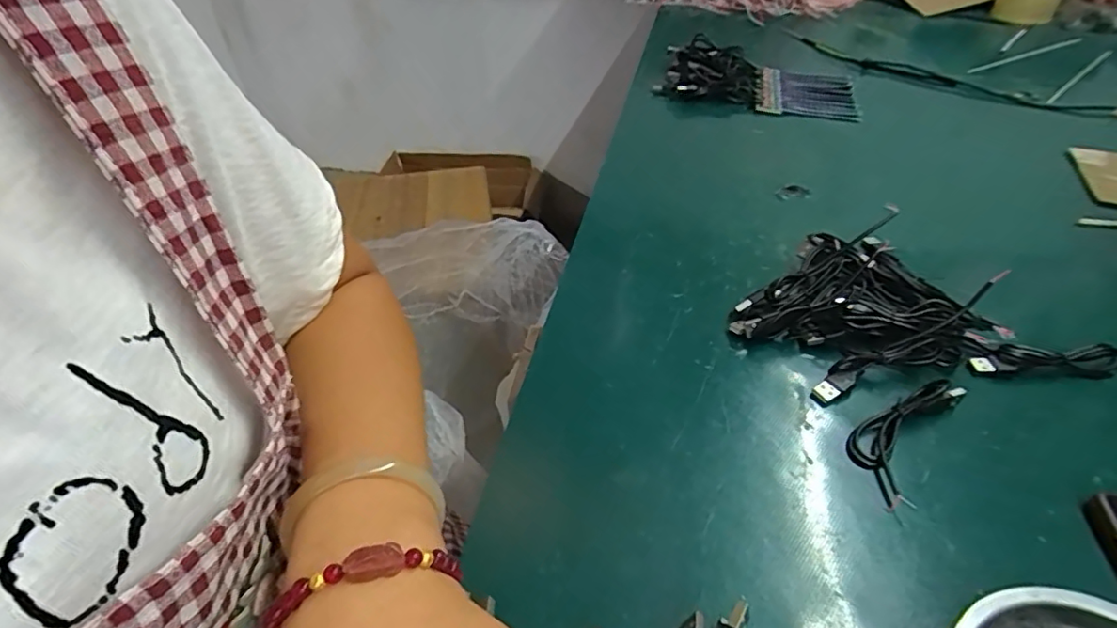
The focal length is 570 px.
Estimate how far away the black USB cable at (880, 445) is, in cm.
34.0
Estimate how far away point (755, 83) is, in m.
0.751
